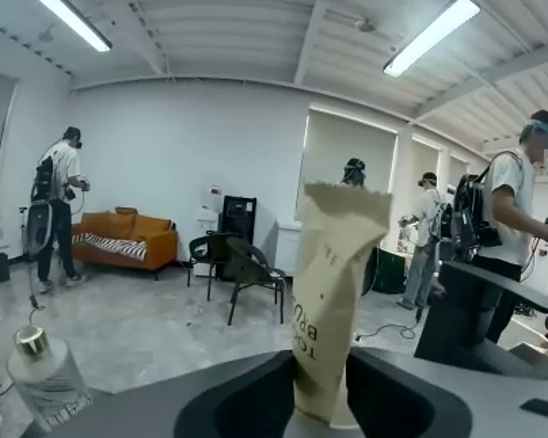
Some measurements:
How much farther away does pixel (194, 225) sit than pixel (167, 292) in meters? Behind pixel (167, 292), at a greater camera distance, sits pixel (194, 225), by 0.81 m.
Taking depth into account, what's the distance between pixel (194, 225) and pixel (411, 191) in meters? Going straight from pixel (194, 225) to pixel (411, 191) covers 3.43 m.
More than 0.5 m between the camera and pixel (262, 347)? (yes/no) yes
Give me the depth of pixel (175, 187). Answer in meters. The camera is separated from pixel (175, 187) by 2.74 m.
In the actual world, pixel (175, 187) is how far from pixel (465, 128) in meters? The straight-line distance between pixel (175, 187) and pixel (465, 128) is 4.62 m.
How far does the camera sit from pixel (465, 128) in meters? In this image, the depth of pixel (465, 128) is roughly 2.44 m.
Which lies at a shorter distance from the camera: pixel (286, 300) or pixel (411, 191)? Between pixel (286, 300) and pixel (411, 191), the lens is nearest to pixel (286, 300).
